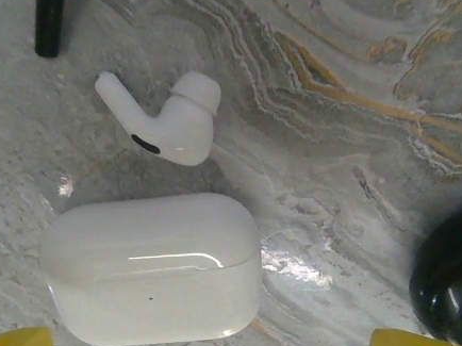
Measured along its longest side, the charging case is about 2 inches.
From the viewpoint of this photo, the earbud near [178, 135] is 4 inches away.
